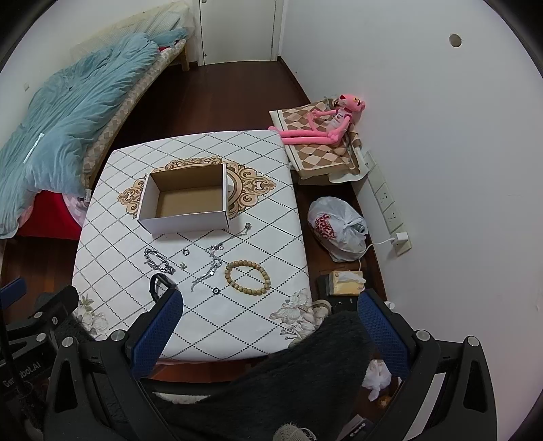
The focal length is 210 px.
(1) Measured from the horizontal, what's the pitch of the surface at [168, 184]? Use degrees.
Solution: 81°
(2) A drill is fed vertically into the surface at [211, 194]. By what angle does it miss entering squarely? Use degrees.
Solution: 1°
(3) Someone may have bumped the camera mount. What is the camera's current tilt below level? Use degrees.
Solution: 61°
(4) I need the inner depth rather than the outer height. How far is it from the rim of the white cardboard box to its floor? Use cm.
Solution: 7.0 centimeters
